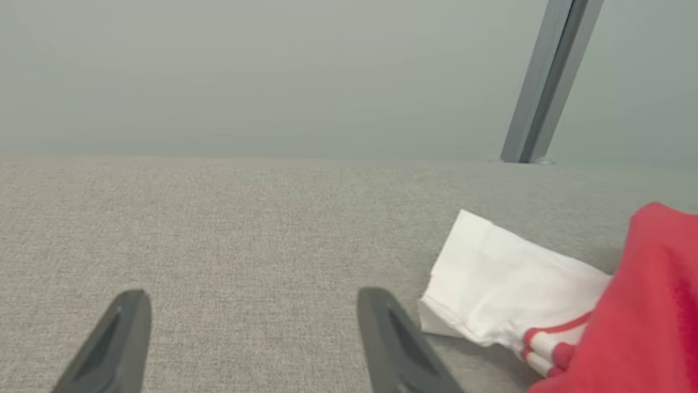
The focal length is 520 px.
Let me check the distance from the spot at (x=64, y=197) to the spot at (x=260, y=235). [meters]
Approx. 0.140 metres
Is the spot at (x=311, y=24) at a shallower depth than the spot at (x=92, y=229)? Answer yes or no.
No
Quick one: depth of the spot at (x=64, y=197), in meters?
Approx. 0.322 metres
